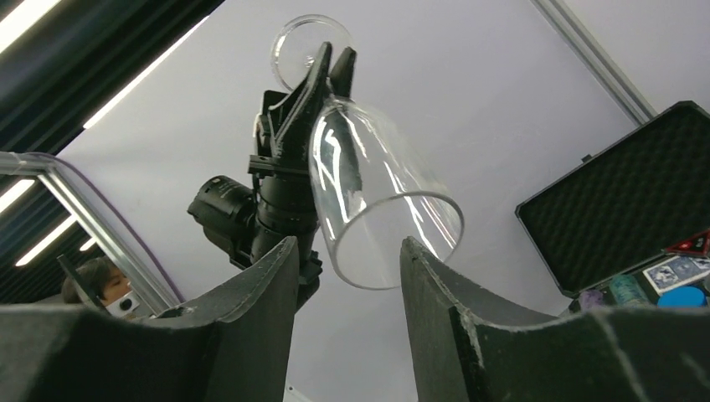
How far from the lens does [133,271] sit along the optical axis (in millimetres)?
755

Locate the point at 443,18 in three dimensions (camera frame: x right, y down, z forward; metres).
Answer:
(0.187, -0.383, 0.748)

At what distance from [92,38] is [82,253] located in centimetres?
290.0

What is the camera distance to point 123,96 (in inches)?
30.29

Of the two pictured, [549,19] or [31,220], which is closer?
[549,19]

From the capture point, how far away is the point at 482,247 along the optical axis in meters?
0.771

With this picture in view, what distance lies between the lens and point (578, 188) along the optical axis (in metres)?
0.680

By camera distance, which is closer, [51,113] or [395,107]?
[395,107]

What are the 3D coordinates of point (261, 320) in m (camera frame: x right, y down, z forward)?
(-0.022, 0.028, 0.086)

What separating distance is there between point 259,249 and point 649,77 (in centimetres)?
79.2

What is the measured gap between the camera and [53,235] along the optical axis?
3332 millimetres

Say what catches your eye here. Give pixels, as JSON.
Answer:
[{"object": "tilted clear wine glass", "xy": [377, 202]}]

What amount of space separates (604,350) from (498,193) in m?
0.785

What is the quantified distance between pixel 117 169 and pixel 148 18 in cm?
181.0

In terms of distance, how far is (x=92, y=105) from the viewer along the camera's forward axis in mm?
2334

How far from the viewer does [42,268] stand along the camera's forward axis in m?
3.649

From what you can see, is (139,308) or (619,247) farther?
(139,308)

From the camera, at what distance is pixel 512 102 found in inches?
29.71
